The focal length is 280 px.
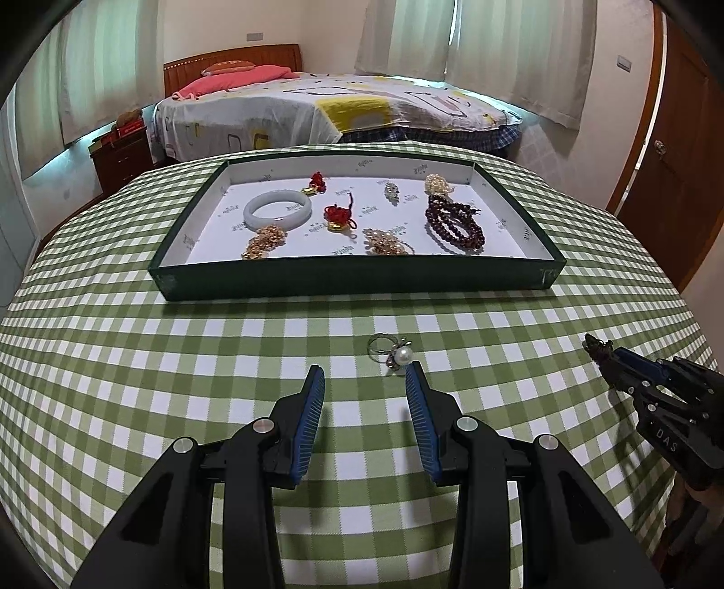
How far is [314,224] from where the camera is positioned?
248 millimetres

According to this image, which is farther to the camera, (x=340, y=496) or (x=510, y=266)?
(x=510, y=266)

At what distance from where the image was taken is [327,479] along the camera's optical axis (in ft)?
0.37

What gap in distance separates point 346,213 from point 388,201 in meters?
0.07

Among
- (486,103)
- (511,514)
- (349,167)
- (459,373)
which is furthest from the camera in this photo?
(486,103)

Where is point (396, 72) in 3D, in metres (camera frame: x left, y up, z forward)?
(-0.208, 1.610, 1.432)

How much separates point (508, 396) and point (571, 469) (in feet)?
0.35

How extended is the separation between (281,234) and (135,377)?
164 millimetres

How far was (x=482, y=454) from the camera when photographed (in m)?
0.06

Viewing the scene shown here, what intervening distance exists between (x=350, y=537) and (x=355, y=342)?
4.43 inches

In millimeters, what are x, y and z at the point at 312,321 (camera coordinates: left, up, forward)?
(35, -11, 177)

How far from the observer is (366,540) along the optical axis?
0.09 metres

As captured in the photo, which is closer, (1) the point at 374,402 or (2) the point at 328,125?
(1) the point at 374,402

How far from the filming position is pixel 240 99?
0.59 m

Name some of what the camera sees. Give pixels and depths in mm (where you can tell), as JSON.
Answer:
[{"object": "green-walled tray", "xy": [362, 281], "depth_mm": 185}, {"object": "smooth pale bangle", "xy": [277, 209]}, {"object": "pearl ring", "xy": [394, 354]}, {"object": "checked tablecloth", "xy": [136, 362], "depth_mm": 140}]

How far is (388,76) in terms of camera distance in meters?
1.51

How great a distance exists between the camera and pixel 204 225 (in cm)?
23.8

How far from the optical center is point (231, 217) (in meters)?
0.25
